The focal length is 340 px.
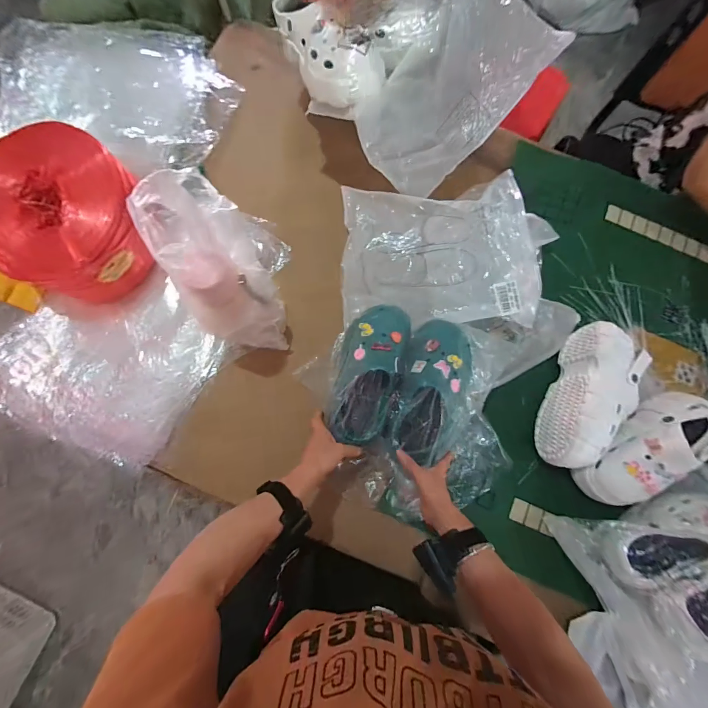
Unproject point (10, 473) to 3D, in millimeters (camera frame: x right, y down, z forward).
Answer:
(-1201, 420, 1179)

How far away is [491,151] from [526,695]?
3.192 ft

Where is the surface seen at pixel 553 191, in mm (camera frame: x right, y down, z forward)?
(446, -364, 757)

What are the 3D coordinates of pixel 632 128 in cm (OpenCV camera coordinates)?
(81.4, -65.8, 99.1)

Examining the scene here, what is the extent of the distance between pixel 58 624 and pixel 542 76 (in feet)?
7.97

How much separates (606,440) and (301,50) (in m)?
0.84

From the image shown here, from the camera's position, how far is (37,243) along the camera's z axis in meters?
0.56

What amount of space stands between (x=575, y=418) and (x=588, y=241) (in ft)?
1.40

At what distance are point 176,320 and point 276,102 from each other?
1.662 ft

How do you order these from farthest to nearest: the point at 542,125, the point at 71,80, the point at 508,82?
1. the point at 542,125
2. the point at 71,80
3. the point at 508,82

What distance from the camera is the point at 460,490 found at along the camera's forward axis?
24.92 inches

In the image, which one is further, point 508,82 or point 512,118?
point 512,118

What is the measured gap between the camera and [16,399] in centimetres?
58.6

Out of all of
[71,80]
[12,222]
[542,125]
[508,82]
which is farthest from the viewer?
[542,125]

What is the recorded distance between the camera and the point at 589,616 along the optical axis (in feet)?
1.85

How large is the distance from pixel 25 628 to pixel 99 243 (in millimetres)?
1379

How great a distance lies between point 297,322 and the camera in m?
0.85

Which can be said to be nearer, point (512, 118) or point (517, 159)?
point (517, 159)

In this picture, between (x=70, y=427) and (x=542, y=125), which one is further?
(x=542, y=125)

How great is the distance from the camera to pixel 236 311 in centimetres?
51.2

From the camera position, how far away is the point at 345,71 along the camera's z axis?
539mm

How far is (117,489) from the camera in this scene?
1254 millimetres

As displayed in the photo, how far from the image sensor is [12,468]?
3.896 ft
